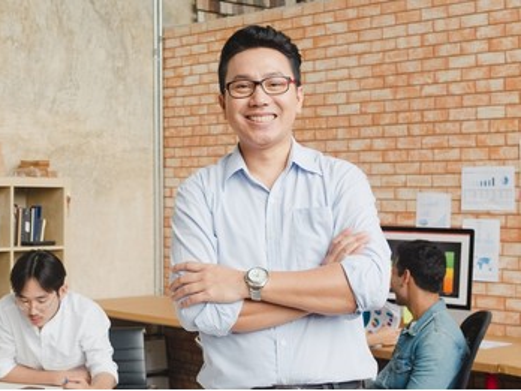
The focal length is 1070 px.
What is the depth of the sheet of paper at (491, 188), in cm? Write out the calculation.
Edge pixels: (461, 188), (515, 188)
Actual size ~ 30.2 cm
Size in the image = 515 - 461 = 54 px
Distance from the camera = focal length * actual size / size in the image = 1070 * 30.2 / 54 = 598.4 cm
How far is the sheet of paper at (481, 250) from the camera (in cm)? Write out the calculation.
Edge pixels: (481, 218), (481, 282)
Actual size ~ 35.6 cm
Size in the image = 282 - 218 = 64 px
Distance from the camera = focal length * actual size / size in the image = 1070 * 35.6 / 64 = 595.2 cm
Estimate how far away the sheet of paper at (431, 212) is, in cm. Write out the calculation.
Edge pixels: (415, 209), (451, 209)
Actual size ~ 20.8 cm
Size in the image = 451 - 415 = 36 px
Distance from the camera = focal length * actual size / size in the image = 1070 * 20.8 / 36 = 618.2 cm
